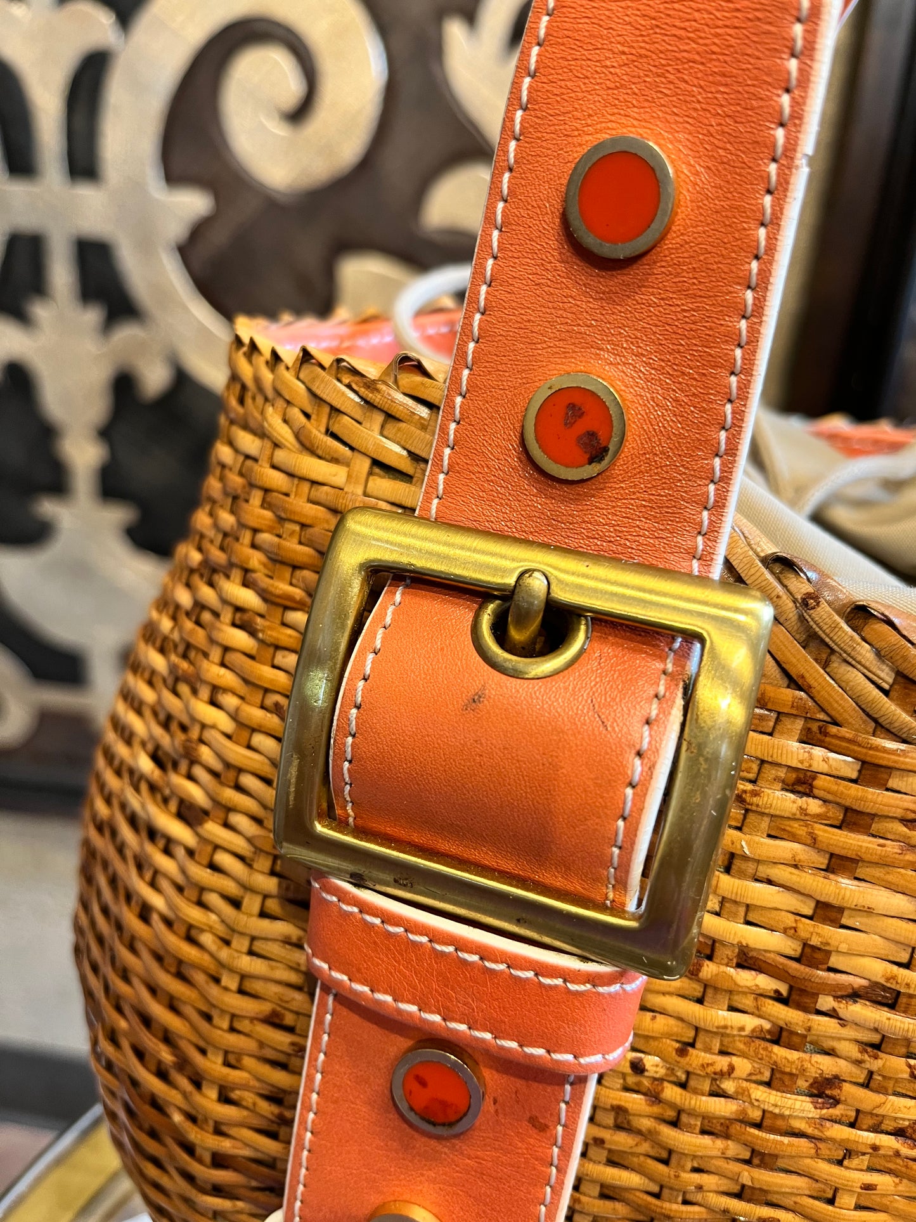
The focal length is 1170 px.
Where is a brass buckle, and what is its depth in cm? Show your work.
Pixel: (572, 593)
Edge pixels: (304, 644), (726, 813)
Span in pixels = √((726 - 304)² + (813 - 644)²) = 455 px
Real span ≈ 6.1 cm
Distance = focal length · real span / span in pixels = 1170 · 6.1 / 455 = 15.7 cm
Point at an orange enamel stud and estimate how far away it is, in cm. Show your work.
Pixel: (620, 197)
Edge pixels: (605, 258), (635, 136)
Span in pixels = √((635 - 605)² + (258 - 136)²) = 126 px
Real span ≈ 1.7 cm
Distance = focal length · real span / span in pixels = 1170 · 1.7 / 126 = 15.8 cm
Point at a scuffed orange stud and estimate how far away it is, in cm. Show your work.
Pixel: (574, 427)
Edge pixels: (563, 478), (586, 374)
Span in pixels = √((586 - 563)² + (478 - 374)²) = 107 px
Real span ≈ 1.5 cm
Distance = focal length · real span / span in pixels = 1170 · 1.5 / 107 = 16.4 cm
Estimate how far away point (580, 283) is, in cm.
15.9
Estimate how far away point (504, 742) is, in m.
0.154
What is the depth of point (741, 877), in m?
0.167
